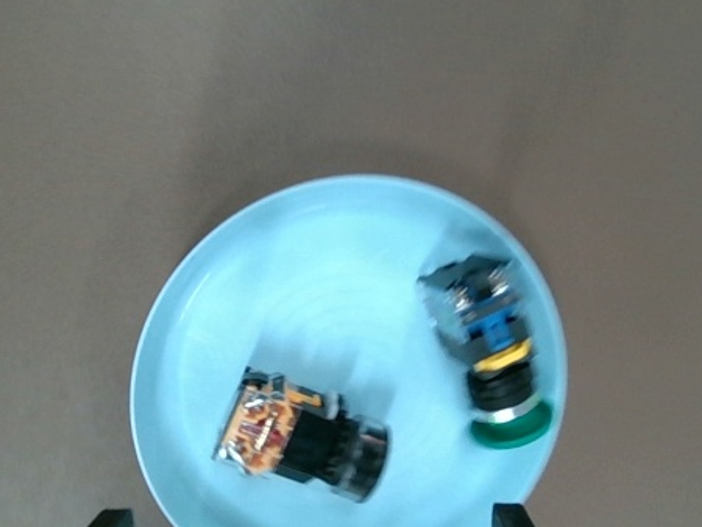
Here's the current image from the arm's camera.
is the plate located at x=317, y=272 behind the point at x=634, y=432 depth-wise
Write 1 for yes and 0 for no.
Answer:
0
